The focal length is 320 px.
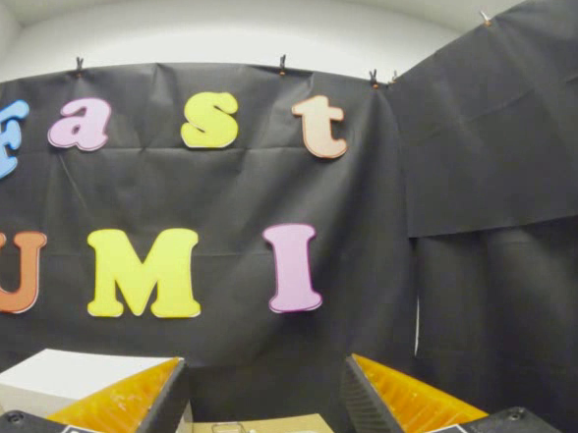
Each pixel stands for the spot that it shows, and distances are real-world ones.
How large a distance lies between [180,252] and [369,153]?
76.0cm

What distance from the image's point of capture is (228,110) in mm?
1010

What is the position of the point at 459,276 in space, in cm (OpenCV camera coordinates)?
(53.0, 19.5, 85.3)

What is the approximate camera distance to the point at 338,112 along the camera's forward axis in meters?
1.120

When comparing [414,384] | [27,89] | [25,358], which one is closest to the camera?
[414,384]

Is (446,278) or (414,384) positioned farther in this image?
(446,278)

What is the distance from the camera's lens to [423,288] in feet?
3.276

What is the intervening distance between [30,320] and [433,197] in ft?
4.496

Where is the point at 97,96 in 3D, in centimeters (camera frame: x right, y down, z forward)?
(-65.0, -49.8, 88.4)

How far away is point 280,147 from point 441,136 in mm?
546

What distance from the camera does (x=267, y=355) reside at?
34.55 inches

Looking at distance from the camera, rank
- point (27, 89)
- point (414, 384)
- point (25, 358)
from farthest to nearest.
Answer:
point (27, 89) > point (25, 358) > point (414, 384)

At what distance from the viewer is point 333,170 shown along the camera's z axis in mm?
1061

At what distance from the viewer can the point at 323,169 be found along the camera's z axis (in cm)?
105.7

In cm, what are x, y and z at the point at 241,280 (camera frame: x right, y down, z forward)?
(-13.9, 21.4, 90.4)

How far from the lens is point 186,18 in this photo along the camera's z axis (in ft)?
4.532

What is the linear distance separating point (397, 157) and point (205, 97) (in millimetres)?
733

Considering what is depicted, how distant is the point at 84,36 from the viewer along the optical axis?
119.6 centimetres

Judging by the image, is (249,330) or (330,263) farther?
(330,263)

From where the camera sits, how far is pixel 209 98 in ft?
3.268

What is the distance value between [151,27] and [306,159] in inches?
50.49

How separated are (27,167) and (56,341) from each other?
65.2 cm

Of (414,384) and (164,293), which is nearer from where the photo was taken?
(414,384)
